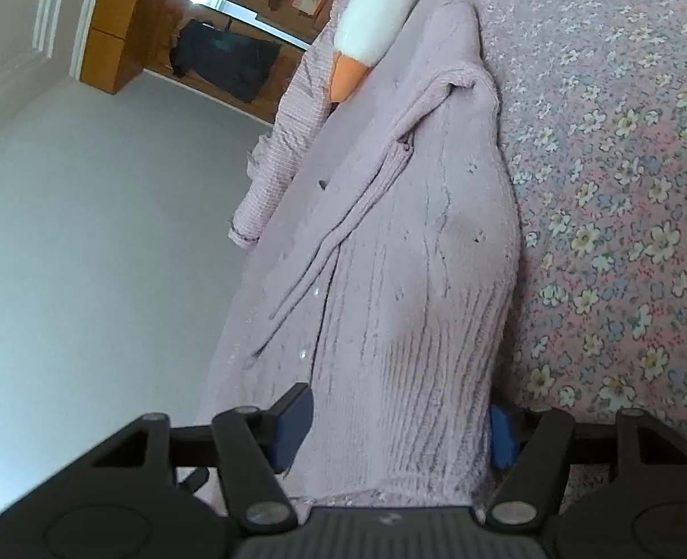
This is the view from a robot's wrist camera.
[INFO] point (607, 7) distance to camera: 6.0 in
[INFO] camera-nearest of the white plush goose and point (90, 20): the white plush goose
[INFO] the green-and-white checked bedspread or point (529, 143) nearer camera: not in the image
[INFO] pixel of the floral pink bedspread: (669, 223)
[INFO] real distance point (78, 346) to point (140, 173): 54.5 in
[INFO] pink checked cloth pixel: (295, 110)
